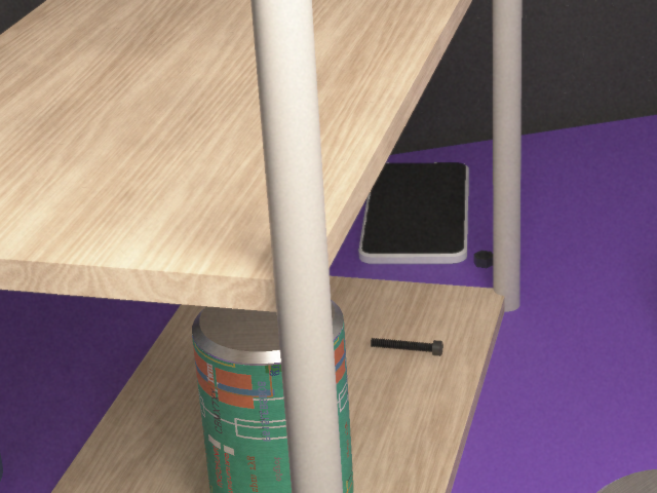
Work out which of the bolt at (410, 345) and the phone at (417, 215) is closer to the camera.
bolt

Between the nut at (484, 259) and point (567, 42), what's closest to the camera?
nut at (484, 259)

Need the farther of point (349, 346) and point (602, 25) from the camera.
point (602, 25)

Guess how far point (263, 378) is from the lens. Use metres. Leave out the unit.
0.674

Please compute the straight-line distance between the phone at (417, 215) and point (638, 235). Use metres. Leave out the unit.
0.158

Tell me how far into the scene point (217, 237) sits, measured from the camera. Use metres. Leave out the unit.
0.480

